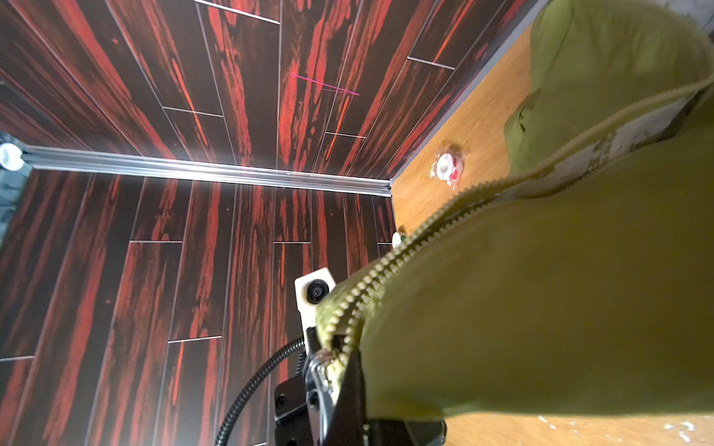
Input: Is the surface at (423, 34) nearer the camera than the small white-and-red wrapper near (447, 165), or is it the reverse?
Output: The surface at (423, 34)
